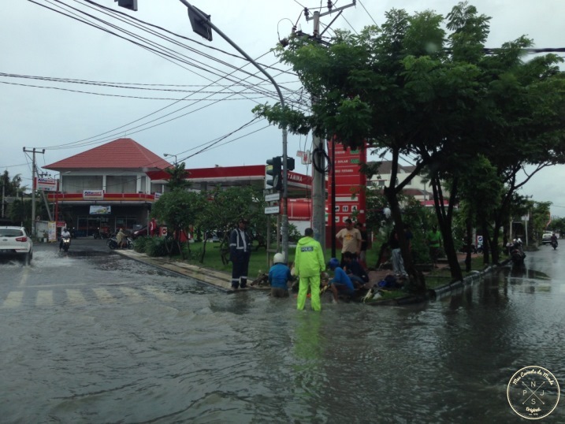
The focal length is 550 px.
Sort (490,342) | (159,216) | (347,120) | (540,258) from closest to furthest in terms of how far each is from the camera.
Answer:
(490,342)
(347,120)
(159,216)
(540,258)

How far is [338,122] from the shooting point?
11.2 metres

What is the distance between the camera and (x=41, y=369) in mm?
6457

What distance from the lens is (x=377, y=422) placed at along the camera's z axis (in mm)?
4699

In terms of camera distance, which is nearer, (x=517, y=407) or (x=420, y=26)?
(x=517, y=407)

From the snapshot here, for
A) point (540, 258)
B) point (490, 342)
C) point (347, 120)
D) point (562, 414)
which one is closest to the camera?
point (562, 414)

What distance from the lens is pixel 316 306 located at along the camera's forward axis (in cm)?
1053

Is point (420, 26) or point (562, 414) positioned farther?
point (420, 26)

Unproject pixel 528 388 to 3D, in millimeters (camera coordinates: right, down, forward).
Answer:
(2529, 1820, 5648)

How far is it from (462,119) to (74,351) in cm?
849

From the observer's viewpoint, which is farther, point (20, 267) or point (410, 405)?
point (20, 267)

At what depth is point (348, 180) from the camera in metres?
20.0

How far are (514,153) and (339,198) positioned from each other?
20.2ft

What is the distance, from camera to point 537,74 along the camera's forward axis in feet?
44.0

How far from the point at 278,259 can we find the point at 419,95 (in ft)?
16.4

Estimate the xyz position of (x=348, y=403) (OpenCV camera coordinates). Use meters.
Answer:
(0.63, 1.81, 5.20)

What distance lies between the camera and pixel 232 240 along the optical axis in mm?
13938

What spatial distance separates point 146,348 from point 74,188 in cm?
5387

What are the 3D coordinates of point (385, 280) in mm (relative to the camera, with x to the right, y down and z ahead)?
(2539, 1677, 13508)

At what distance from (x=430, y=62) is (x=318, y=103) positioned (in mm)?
2873

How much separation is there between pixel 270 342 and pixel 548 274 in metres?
16.0

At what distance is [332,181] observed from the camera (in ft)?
54.5

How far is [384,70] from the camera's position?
1144cm
